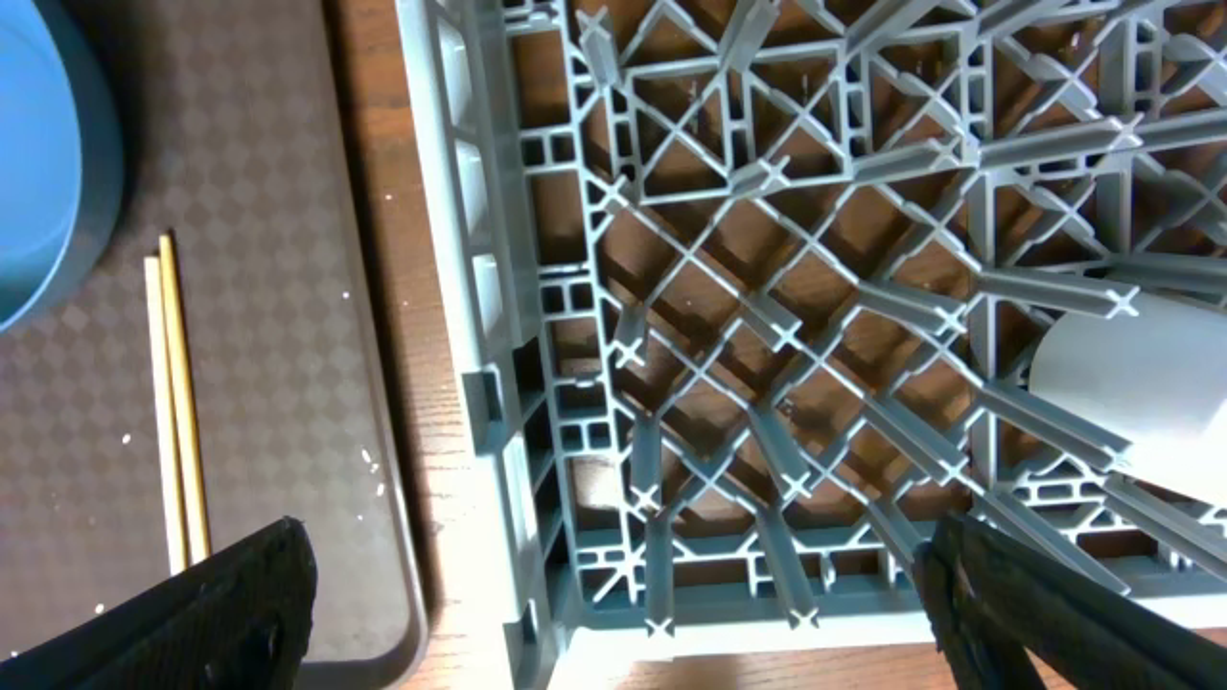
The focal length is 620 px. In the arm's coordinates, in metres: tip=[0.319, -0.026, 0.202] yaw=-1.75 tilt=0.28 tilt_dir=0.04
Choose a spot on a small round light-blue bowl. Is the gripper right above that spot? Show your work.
Small round light-blue bowl: pixel (35, 96)
Where the gripper would land: (637, 348)
Error right in the picture: about -0.291 m
Error up in the picture: about 0.120 m
Picture right, in the arm's axes = (cos(yaw), sin(yaw)) = (cos(-1.75), sin(-1.75)) = (-0.178, -0.984)
Picture up, in the arm's axes = (-sin(yaw), cos(yaw)) = (0.984, -0.178)
Move = error right * picture right + error up * picture up = -0.291 * (-0.178, -0.984) + 0.120 * (0.984, -0.178) = (0.170, 0.265) m
Target = tip + move = (0.319, -0.026) + (0.170, 0.265) = (0.489, 0.239) m
Distance to move = sqrt(0.170^2 + 0.265^2) = 0.315 m
Lined up (within 0.02 m)? 0.315 >= 0.02, so no
